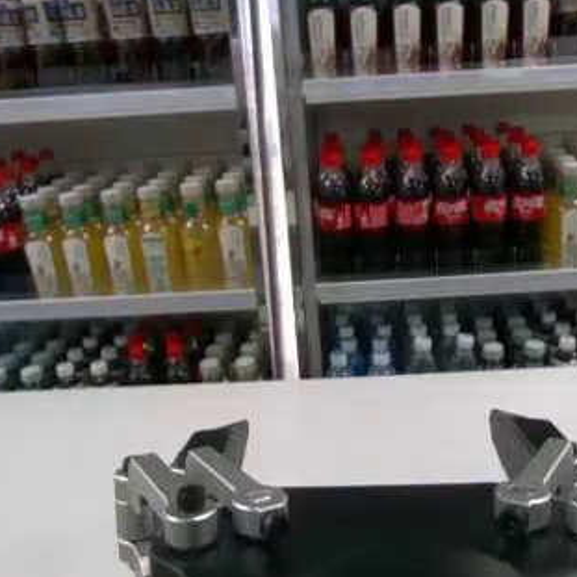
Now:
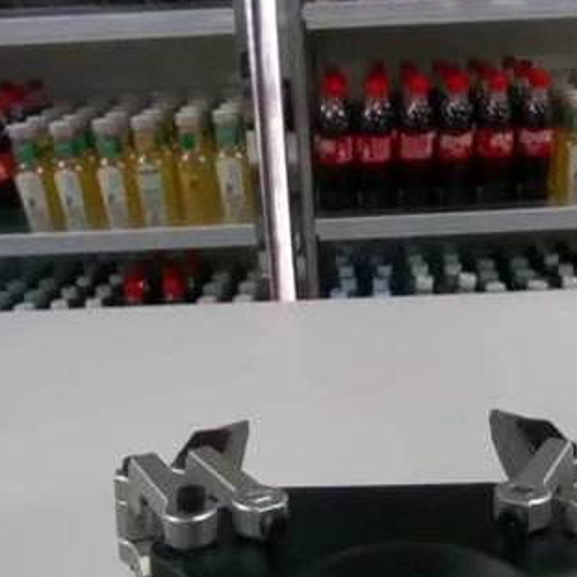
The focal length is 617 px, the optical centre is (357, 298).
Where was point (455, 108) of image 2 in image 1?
[450, 175]
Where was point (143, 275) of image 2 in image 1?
[147, 337]
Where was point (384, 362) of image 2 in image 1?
[373, 447]
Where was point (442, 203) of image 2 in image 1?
[439, 266]
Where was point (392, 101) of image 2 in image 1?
[388, 169]
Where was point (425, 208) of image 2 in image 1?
[422, 272]
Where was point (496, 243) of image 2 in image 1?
[493, 302]
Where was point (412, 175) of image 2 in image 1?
[409, 240]
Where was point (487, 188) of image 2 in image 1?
[482, 251]
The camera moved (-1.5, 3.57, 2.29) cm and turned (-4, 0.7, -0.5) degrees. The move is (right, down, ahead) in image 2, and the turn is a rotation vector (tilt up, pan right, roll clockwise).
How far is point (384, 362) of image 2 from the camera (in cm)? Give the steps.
Match in image 1: (373, 447)
Lens distortion: small
Corrected for the turn = (373, 447) rotated by (4, -0.7, 0.5) degrees = (364, 402)
Disparity in y = 402 - 362 = 40 px
Pixels from centre = 402 - 298 = 104 px
Depth = (focal length × move down - pixels from centre × move ahead) / disparity = (617 × 3.57 - 104 × 2.29) / 40 = (2202.69 - 238.16) / 40 = 1964.53 / 40 = 49.1 cm
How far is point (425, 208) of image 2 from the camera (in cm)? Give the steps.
Match in image 1: (422, 272)
Lens distortion: small
Corrected for the turn = (422, 272) rotated by (4, -0.7, 0.5) degrees = (415, 229)
Disparity in y = 229 - 208 = 21 px
Pixels from centre = 229 - 298 = -69 px
Depth = (focal length × move down - pixels from centre × move ahead) / disparity = (617 × 3.57 - (-69) × 2.29) / 21 = (2202.69 - (-158.01)) / 21 = 2360.7 / 21 = 112.4 cm
